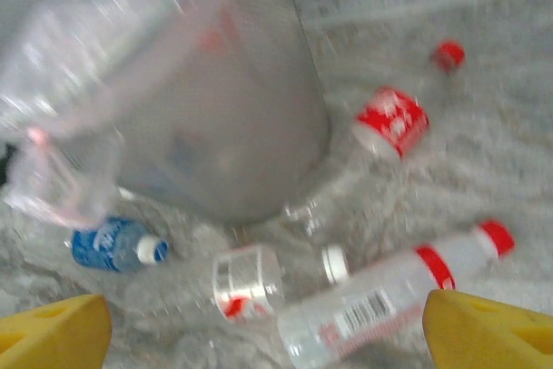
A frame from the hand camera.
Along the horizontal axis, is the barcoded bottle at (380, 307) left of the end effector? Return JSON. -> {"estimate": false}
in the frame, does the white-capped bottle at (252, 284) sit left or right of the barcoded bottle at (380, 307)? Return JSON. -> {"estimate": "left"}
Should the gripper move to the right or to the left in order to line up with the small blue bottle at (113, 244)? Return JSON. -> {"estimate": "left"}
To get the barcoded bottle at (380, 307) over to the small blue bottle at (113, 244), would it have to move closer to the camera or farther from the camera? Return JSON. -> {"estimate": "farther"}
in the photo, does the barcoded bottle at (380, 307) have to go down or up to get to the small blue bottle at (113, 244)? Return JSON. -> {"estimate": "up"}
Does moving the gripper forward 0.3 meters result in the fingertips passing the white-capped bottle at (252, 284)? Return JSON. -> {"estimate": true}
